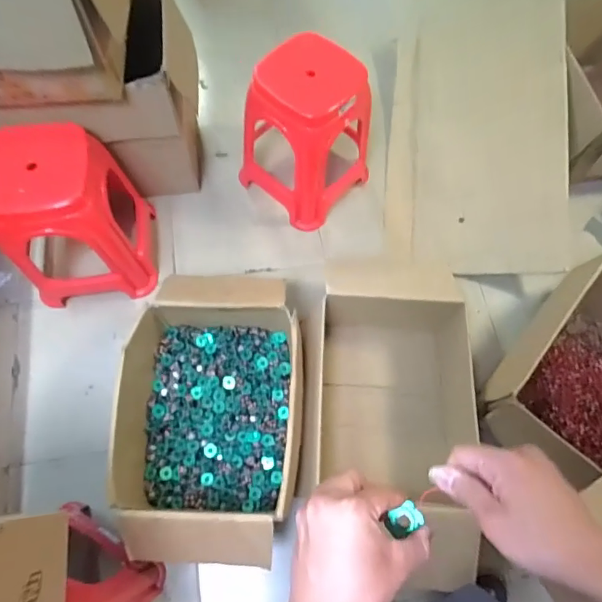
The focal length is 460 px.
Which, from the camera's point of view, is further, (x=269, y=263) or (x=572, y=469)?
(x=269, y=263)

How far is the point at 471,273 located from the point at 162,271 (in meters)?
1.034

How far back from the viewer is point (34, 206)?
45.98 inches

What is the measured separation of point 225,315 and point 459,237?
0.839 meters

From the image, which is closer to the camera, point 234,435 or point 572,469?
point 572,469

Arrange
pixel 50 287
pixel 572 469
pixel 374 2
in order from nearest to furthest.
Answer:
pixel 572 469 → pixel 50 287 → pixel 374 2

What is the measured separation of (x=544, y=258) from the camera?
1.461 meters

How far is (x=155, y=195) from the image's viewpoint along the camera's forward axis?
5.114 feet

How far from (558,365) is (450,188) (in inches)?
26.87

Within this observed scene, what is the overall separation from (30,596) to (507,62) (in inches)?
75.21

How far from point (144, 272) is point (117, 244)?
15.6cm

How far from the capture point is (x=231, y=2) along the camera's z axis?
2.142m

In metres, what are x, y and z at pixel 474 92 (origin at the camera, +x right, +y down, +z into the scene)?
(0.612, -0.736, 1.640)

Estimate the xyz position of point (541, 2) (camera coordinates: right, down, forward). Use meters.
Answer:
(0.815, -1.011, 1.576)

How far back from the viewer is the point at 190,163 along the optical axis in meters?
1.517

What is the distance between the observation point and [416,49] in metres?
1.760

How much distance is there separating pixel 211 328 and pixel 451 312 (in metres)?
0.670

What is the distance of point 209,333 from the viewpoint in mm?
1319

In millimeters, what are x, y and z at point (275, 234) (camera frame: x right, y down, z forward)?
(-89, -229, 1614)

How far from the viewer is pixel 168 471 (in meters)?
1.229

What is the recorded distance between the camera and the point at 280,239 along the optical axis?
1613mm

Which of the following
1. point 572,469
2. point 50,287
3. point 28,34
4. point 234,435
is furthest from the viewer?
point 50,287

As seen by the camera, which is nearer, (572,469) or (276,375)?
(572,469)
